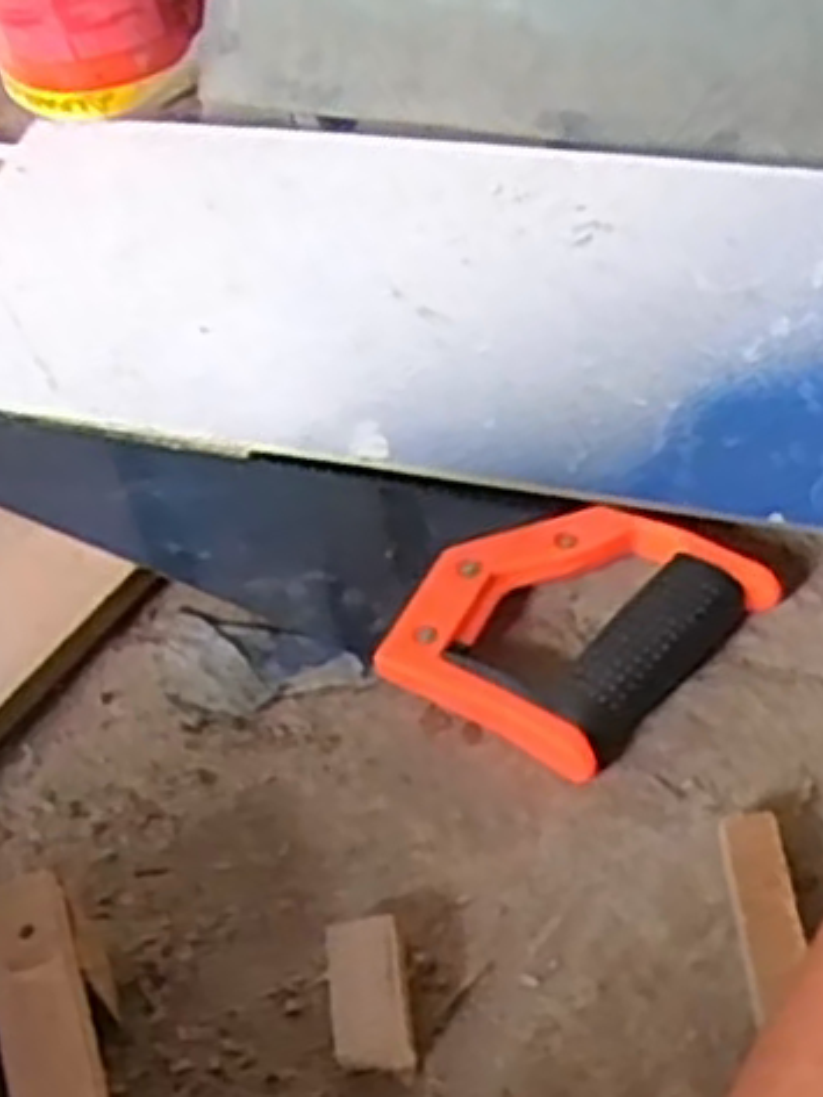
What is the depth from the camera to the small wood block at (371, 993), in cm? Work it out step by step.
Opposite edges: (359, 918), (379, 1071)
Real size across the view ≈ 5.3 cm
Size in the image = √((379 − 359)² + (1071 − 918)²) = 154 px
Focal length ≈ 1430 px
Distance = focal length × real size / size in the image = 1430 × 5.3 / 154 = 49.2 cm
